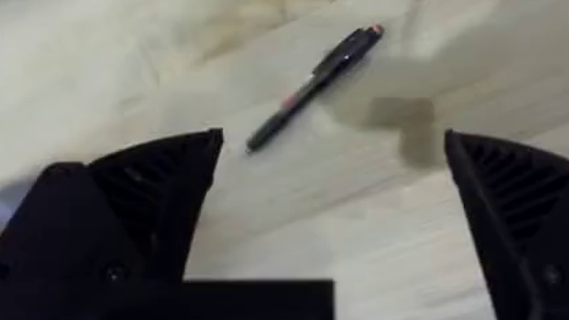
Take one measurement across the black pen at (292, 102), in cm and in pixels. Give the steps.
Real span ≈ 13.2 cm
Edges: (246, 144), (379, 26)
Span in pixels = sqrt((379 - 246)^2 + (144 - 26)^2) = 178 px
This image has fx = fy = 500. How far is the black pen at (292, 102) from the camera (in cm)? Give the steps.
Depth = focal length * real span / span in pixels = 500 * 13.2 / 178 = 37.1 cm
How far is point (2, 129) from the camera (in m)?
0.45
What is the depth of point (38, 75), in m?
0.43
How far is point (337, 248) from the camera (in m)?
0.37
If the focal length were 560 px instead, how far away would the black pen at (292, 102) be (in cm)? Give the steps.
Depth = focal length * real span / span in pixels = 560 * 13.2 / 178 = 41.5 cm
